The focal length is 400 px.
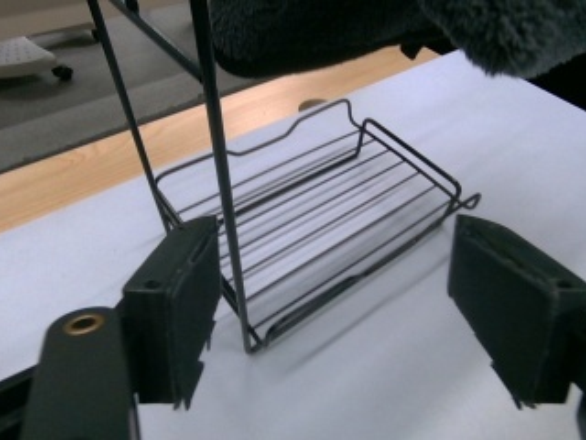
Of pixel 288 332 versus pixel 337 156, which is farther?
pixel 337 156

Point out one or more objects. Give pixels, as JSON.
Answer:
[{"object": "towel", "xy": [363, 28]}]

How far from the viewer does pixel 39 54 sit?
1.457 metres

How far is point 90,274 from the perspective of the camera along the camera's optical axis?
0.287m

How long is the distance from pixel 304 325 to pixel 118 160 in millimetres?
256

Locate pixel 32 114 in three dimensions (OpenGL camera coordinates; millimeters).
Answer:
(-923, 372, -1396)

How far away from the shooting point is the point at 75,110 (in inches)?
56.20

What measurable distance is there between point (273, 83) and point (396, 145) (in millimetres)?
186

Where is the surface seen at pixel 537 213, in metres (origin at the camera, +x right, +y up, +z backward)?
(0.221, 0.006, -0.356)

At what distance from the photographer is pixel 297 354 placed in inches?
10.13

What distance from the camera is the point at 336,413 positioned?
9.26 inches

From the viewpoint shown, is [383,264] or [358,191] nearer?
[383,264]

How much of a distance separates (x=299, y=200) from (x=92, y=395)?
11.90 inches

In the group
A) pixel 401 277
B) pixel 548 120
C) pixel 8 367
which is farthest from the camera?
pixel 548 120

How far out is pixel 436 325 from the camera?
0.277 m

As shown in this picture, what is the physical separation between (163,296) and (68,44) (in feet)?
6.751

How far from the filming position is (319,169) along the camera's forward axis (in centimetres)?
37.8

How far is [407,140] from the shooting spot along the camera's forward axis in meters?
0.418
